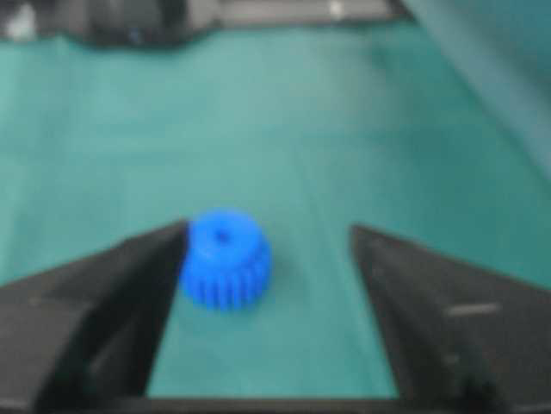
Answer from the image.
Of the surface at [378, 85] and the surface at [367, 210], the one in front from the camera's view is the surface at [367, 210].
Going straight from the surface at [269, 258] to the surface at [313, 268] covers 42 millimetres.
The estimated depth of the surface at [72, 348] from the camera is 91 millimetres.
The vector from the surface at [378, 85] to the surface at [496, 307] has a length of 544 millimetres.
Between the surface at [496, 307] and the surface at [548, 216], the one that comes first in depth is the surface at [496, 307].
